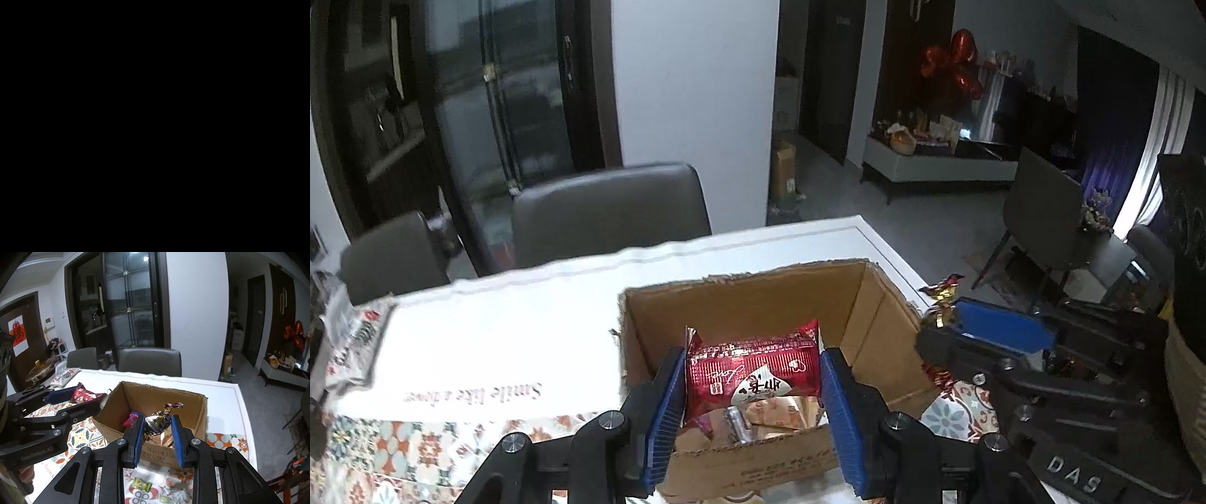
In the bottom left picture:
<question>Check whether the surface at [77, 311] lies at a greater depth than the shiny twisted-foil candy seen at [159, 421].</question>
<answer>yes</answer>
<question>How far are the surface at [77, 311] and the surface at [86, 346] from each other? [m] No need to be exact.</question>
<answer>0.68 meters</answer>
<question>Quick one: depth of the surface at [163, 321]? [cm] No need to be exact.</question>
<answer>123 centimeters</answer>
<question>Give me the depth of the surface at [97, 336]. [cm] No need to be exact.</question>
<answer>213 centimeters</answer>
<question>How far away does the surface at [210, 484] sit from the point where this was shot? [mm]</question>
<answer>38 millimeters</answer>
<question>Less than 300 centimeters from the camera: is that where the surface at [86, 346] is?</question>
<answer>yes</answer>
